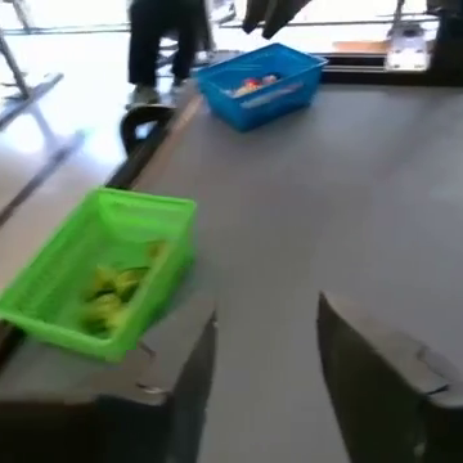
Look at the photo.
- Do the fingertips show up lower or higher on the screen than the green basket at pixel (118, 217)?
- lower
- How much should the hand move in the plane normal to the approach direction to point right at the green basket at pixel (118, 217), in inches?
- left: 4.9 inches and down: 2.8 inches
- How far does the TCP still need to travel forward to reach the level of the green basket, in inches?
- 11.8 inches
